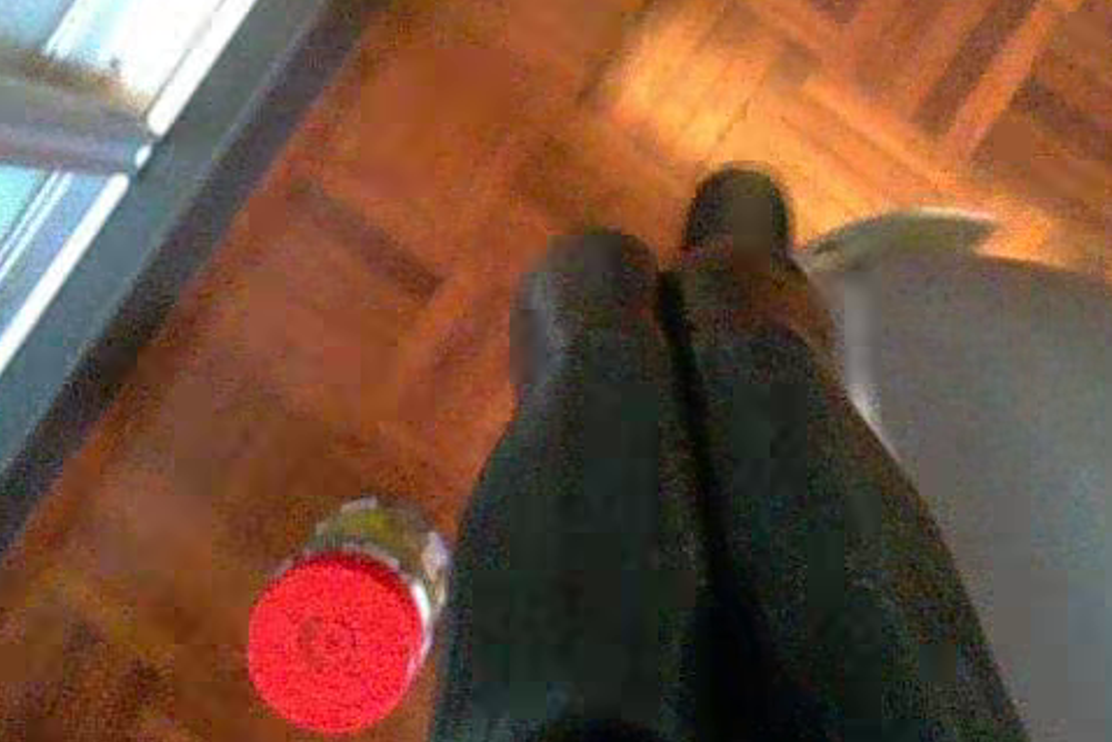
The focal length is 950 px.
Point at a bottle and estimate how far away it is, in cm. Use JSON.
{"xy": [336, 629], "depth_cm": 48.8}
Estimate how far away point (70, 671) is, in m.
0.633
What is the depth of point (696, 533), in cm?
5.9
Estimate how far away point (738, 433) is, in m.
0.064
